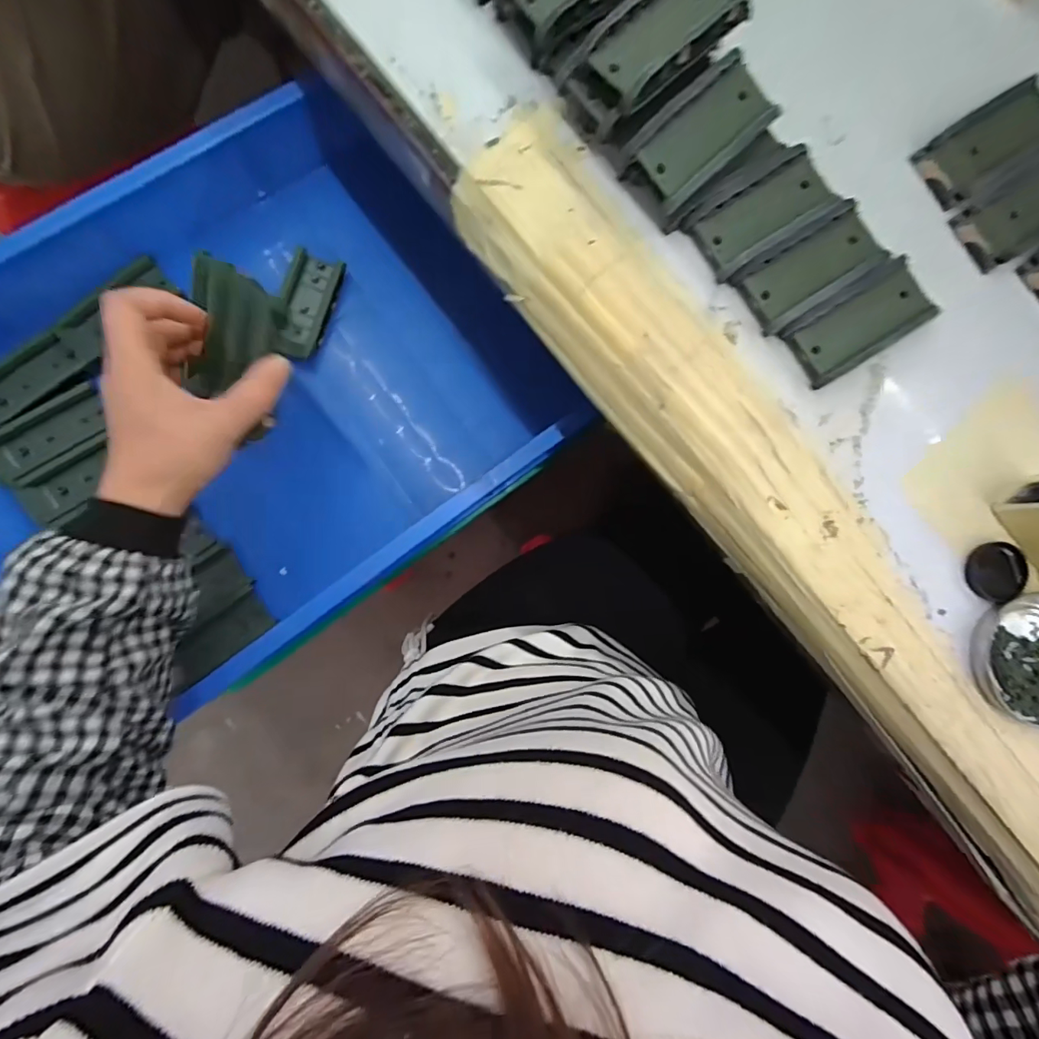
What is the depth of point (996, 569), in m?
0.29
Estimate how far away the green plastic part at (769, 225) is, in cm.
29.0
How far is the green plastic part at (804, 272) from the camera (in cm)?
29.2
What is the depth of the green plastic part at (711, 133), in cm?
28.2
